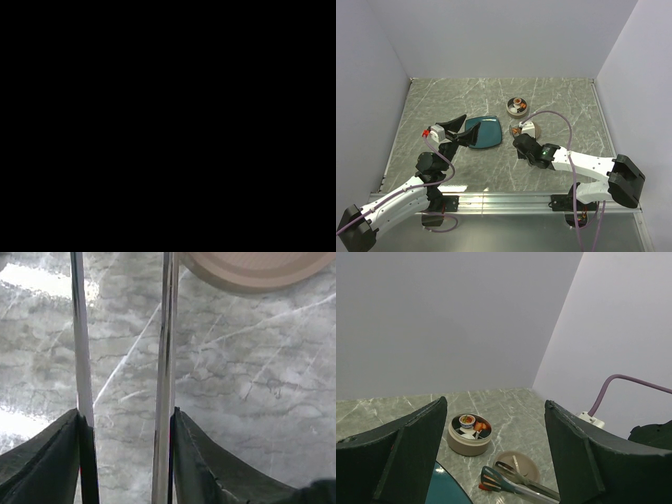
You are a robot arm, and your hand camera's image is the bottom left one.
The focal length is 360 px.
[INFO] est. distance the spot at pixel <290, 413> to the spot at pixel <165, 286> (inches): 4.4
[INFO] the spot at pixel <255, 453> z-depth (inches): 9.2
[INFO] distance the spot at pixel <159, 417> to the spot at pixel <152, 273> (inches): 3.5
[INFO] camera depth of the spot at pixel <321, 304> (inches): 9.1
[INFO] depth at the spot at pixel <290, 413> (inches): 9.2
